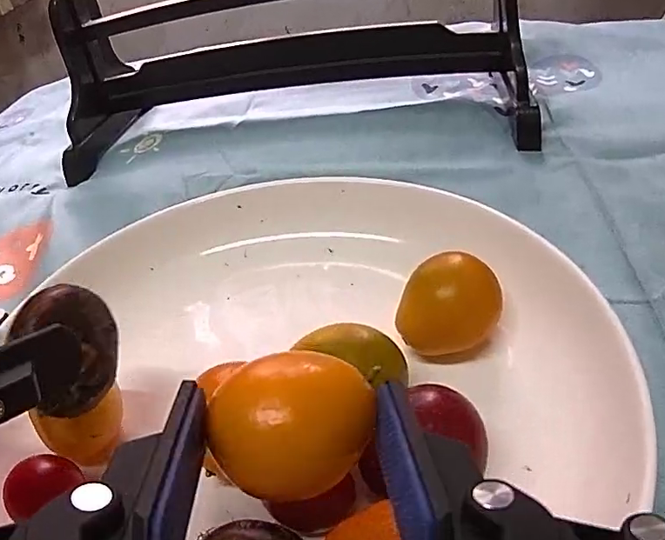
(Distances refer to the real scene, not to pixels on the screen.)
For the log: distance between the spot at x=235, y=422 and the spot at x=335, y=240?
~15.9 cm
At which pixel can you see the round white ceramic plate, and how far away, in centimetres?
x=607, y=386, 15.9 cm
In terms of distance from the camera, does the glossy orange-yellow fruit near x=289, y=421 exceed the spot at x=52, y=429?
No
